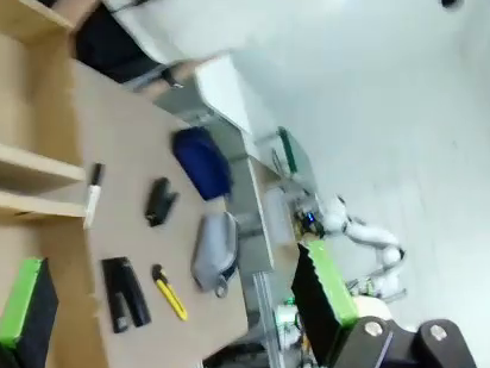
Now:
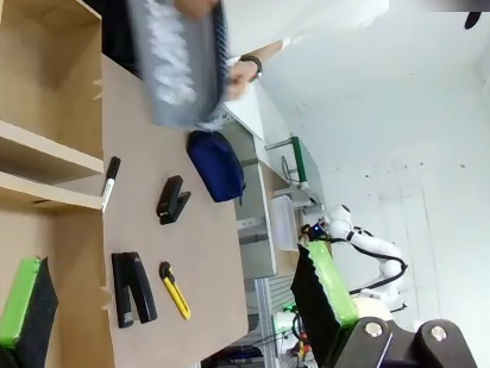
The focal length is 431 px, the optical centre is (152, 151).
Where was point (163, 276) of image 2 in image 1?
[156, 279]
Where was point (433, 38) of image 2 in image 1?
[414, 20]
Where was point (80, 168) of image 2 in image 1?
[59, 177]
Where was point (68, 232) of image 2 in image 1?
[53, 242]
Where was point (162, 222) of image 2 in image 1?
[151, 224]
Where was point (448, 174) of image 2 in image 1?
[440, 154]
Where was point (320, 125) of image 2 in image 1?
[308, 115]
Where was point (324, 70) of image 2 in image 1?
[307, 61]
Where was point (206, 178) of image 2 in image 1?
[193, 177]
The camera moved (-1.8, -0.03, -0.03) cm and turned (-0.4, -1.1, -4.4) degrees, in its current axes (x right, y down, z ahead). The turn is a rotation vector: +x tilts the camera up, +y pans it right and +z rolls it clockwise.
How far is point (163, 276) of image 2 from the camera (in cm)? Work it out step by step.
Match in image 1: (156, 279)
Lens distortion: small
Corrected for the turn = (156, 279) rotated by (0.4, 1.1, 4.4) degrees = (155, 276)
Disparity in x = 155 − 163 = -8 px, too small to triangulate
Depth by eye ≈ 79.3 cm
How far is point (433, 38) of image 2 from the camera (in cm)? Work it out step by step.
Match in image 1: (414, 20)
Lens distortion: too large to triangulate
Depth by eye ≈ 252.9 cm
